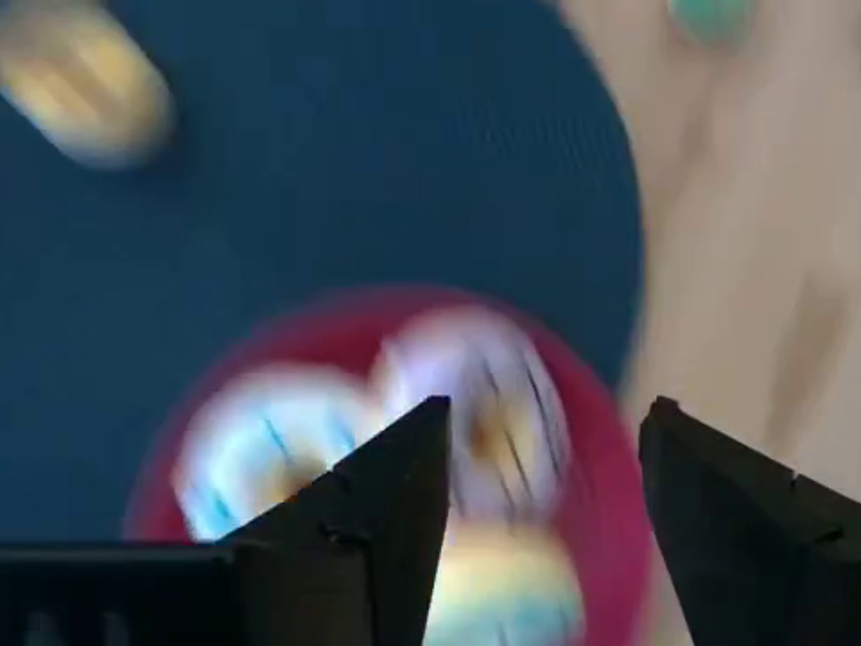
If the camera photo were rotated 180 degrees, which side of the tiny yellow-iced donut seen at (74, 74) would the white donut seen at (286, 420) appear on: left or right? Left.
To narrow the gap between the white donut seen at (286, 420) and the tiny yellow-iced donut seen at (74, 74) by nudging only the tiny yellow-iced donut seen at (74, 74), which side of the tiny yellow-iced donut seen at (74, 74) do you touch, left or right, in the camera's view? Left.
